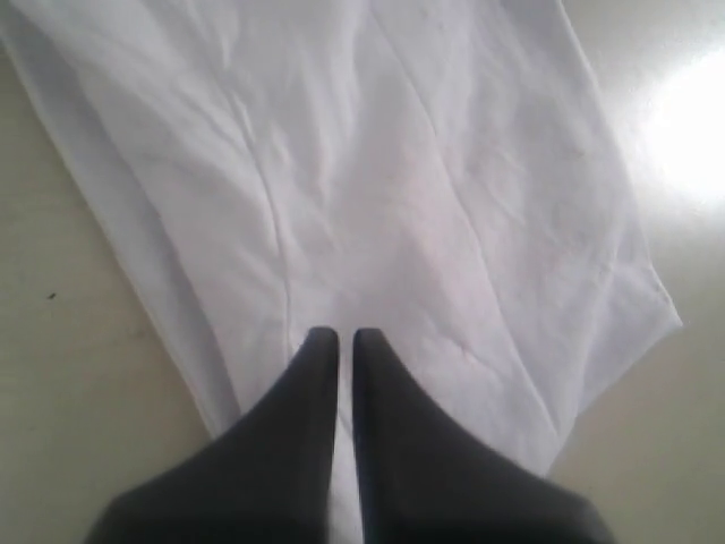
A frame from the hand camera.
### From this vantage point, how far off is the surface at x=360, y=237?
About 0.220m.

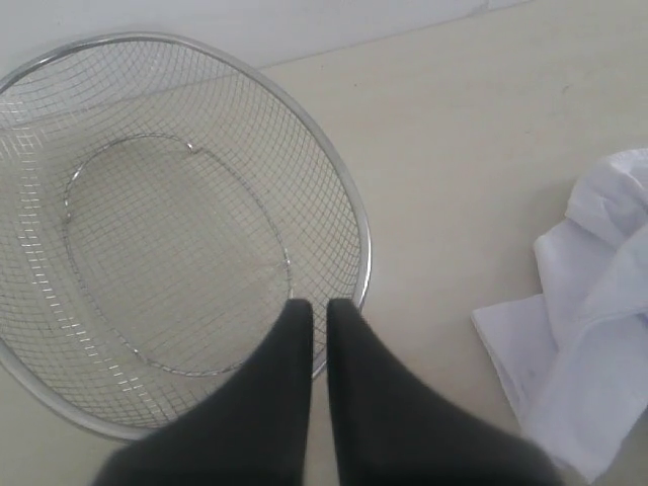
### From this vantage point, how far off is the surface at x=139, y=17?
About 0.383m.

